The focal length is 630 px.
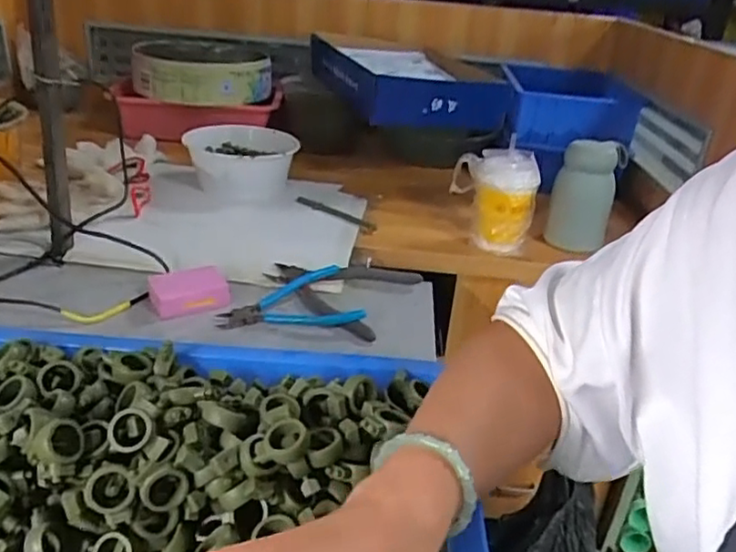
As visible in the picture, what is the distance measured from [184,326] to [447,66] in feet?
2.57

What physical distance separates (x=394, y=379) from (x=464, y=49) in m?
0.91

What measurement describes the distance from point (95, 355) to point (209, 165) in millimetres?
509

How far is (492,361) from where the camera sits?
0.38m

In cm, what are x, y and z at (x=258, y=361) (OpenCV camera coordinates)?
(-8.2, 6.4, 46.8)

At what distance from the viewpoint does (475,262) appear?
2.752ft

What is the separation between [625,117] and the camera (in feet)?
3.31

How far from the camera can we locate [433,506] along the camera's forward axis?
0.28 metres

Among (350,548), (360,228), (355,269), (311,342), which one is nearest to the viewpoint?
(350,548)

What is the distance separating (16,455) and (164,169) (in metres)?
0.73

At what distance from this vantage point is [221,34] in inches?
52.98

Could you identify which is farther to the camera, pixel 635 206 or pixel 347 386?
pixel 635 206

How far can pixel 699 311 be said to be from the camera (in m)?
0.30

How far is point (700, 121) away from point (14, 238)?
0.89 meters

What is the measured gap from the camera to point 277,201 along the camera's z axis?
3.091 ft

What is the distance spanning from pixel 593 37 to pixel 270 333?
0.94 meters

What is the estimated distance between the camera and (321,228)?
88.5 centimetres

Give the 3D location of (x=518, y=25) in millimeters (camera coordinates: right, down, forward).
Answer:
(291, -484, 1206)

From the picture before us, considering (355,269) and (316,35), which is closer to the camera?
(355,269)

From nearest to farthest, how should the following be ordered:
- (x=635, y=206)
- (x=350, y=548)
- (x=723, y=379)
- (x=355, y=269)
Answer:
(x=350, y=548) → (x=723, y=379) → (x=355, y=269) → (x=635, y=206)

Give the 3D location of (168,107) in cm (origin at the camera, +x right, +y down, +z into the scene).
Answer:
(-35.9, -30.4, 113.0)

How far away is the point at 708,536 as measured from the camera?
31.6cm

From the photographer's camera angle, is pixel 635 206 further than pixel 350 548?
Yes
